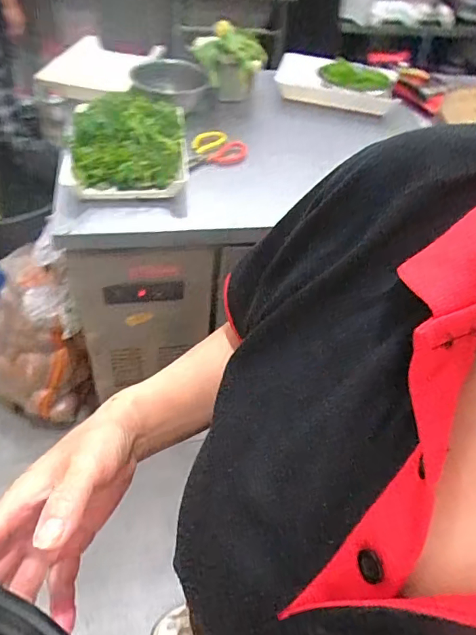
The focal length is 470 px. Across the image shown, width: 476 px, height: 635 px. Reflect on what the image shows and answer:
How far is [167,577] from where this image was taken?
122.4cm

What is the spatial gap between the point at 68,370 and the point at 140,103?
742mm

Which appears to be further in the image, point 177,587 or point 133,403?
point 177,587

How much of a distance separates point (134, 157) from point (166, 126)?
99 mm

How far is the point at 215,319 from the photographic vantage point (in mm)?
1139

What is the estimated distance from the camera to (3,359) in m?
1.285

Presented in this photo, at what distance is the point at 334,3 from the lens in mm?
1856

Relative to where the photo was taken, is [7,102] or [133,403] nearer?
[133,403]

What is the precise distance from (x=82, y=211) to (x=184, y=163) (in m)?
0.241

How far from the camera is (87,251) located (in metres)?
0.911

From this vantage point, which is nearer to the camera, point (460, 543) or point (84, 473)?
point (460, 543)

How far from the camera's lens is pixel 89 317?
106.7 centimetres

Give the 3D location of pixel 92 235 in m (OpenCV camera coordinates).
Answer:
(-0.270, -0.153, 0.880)

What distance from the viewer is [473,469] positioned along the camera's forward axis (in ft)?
0.556

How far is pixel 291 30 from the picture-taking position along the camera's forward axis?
1794 mm

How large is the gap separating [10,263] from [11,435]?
0.503 meters

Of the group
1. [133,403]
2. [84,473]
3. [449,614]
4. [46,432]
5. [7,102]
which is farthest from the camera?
[7,102]

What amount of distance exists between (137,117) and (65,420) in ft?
2.879

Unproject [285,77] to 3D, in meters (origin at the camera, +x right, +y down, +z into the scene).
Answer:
(0.144, -0.736, 1.454)

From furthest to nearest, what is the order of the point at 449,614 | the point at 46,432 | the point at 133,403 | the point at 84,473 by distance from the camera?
1. the point at 46,432
2. the point at 133,403
3. the point at 84,473
4. the point at 449,614

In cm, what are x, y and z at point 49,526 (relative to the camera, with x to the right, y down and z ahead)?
(-9.8, 10.8, 24.6)

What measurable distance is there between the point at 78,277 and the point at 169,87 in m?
0.539

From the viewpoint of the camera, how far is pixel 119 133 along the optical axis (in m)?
0.944
